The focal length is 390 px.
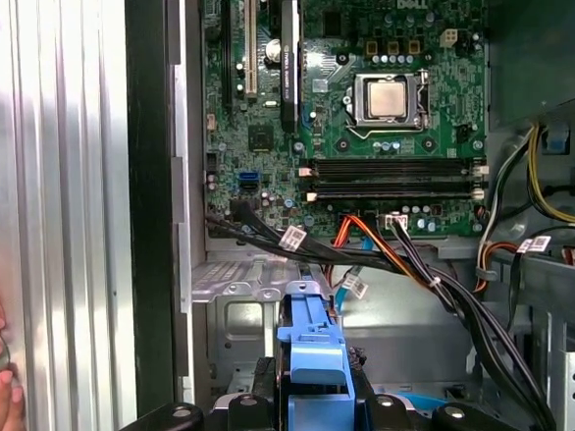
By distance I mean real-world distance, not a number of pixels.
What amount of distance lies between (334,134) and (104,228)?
0.741 feet

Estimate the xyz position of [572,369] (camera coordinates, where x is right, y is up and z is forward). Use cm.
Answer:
(14.8, -8.0, 19.7)

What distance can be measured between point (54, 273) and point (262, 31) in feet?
0.946

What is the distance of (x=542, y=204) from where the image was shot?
1.022 feet

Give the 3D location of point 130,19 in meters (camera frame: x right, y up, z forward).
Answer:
(-0.073, 0.091, 0.180)

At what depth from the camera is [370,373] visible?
360mm

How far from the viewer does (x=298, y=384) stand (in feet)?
0.402

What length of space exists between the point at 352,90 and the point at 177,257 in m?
0.226

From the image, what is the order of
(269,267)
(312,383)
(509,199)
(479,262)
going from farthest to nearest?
(509,199)
(479,262)
(269,267)
(312,383)

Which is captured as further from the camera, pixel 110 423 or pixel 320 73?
pixel 110 423

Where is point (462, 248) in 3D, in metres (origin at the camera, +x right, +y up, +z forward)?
(0.158, -0.030, 0.348)

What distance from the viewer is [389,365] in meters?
0.360

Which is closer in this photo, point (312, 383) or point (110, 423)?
point (312, 383)

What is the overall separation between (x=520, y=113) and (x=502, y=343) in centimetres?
17.6

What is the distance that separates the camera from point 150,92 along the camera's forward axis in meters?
0.181

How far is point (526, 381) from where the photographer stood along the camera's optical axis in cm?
24.1

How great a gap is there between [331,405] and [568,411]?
0.544 ft

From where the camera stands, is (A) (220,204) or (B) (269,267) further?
(A) (220,204)

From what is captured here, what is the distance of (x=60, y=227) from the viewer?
0.356 metres

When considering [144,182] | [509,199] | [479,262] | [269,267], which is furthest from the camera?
[509,199]

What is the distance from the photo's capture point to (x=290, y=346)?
0.440ft

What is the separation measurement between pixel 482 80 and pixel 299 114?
17.5cm

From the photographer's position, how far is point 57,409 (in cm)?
36.2
